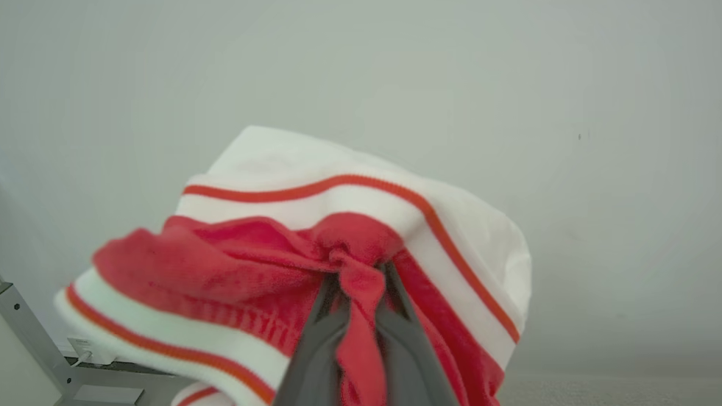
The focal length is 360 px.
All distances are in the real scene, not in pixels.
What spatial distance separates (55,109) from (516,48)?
690mm

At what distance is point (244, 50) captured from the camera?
0.49 metres

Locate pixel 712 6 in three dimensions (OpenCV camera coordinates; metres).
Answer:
(0.392, -0.219, 0.399)

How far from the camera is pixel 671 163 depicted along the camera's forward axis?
47.5cm

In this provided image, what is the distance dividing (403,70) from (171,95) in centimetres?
33.7

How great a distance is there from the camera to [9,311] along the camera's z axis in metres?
0.58

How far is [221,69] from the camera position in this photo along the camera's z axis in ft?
1.65

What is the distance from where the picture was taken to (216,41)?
48.5 centimetres

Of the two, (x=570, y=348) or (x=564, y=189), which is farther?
(x=570, y=348)

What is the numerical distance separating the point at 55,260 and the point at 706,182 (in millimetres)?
1102

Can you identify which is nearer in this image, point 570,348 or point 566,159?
point 566,159

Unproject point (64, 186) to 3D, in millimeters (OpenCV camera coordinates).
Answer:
(-543, -31, 638)

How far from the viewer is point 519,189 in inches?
20.55

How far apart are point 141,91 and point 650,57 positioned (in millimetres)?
672

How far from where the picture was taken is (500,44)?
449 millimetres

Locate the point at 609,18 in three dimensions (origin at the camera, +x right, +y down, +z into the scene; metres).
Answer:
(0.284, -0.211, 0.420)

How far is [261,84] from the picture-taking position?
0.51 meters

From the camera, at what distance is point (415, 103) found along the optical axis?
492 mm

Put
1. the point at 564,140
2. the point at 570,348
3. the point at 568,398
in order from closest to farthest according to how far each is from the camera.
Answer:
the point at 568,398
the point at 564,140
the point at 570,348

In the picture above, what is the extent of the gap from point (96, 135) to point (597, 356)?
0.93 metres

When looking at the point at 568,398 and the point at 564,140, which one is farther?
the point at 564,140

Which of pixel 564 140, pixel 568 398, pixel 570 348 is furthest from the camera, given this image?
pixel 570 348

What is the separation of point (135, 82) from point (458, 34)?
1.496 feet
